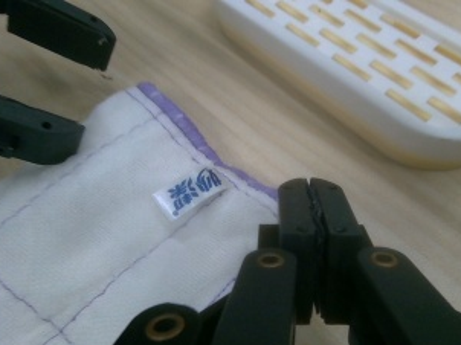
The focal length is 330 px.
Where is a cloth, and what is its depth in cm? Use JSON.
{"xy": [67, 252], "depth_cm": 12.9}
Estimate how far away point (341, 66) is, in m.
0.138
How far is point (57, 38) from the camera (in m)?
0.149
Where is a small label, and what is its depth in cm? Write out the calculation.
Position in the image: (188, 190)
Edges: (162, 208), (216, 173)
Size in pixels = √((216 - 162)² + (208 - 173)²) = 64 px
Real size ≈ 2.2 cm
Distance from the camera = focal length × real size / size in pixels = 330 × 2.2 / 64 = 11.3 cm
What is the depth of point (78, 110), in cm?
17.1
